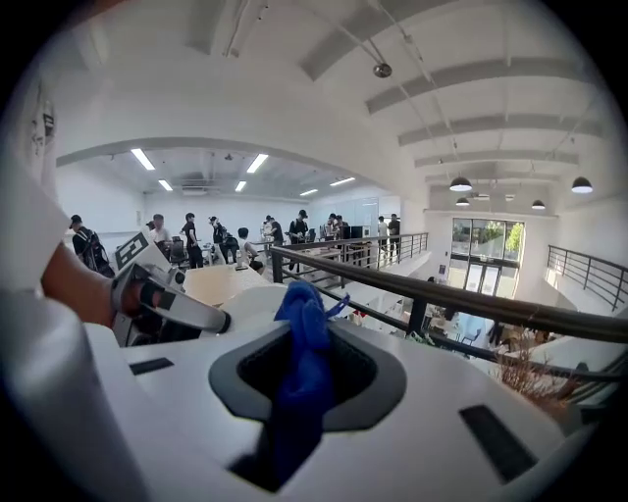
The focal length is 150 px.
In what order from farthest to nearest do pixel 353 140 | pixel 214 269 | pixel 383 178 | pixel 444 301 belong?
pixel 383 178, pixel 353 140, pixel 214 269, pixel 444 301

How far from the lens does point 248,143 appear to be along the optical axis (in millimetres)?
1334

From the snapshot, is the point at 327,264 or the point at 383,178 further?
the point at 383,178

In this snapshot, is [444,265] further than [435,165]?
Yes

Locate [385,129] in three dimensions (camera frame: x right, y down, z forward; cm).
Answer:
(176.6, -300.5, 291.5)

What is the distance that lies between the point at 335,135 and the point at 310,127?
491mm

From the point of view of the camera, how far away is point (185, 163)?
11.817ft

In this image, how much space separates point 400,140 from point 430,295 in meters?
4.70

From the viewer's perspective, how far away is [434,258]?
631.0 cm

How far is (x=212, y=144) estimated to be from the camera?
1.20 metres

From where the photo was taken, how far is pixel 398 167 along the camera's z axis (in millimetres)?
3529

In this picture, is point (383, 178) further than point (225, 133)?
Yes

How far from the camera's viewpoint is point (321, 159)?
6.362ft

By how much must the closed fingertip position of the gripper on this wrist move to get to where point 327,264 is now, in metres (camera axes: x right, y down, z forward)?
(0.092, 0.043, 0.877)

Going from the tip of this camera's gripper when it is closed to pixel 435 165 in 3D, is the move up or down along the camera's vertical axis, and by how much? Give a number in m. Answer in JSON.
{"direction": "up", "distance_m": 2.993}

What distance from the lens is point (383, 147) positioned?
9.601 feet

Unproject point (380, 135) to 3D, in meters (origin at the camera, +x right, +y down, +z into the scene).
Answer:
(1.534, -2.667, 2.805)

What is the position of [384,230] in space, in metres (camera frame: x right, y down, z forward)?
(2.638, -0.718, 5.311)

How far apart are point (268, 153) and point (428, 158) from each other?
17.466 ft

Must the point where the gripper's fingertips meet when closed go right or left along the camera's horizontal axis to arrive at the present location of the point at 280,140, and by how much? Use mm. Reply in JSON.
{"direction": "left", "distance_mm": 406}

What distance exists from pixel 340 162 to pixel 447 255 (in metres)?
7.29

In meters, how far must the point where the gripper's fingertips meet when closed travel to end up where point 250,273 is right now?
1.71

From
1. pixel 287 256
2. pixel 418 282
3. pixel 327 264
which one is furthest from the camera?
pixel 287 256

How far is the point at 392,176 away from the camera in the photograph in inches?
131.38

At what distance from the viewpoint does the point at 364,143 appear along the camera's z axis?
2.49 metres

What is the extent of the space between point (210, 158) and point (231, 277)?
4698mm

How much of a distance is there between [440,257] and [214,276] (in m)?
8.68
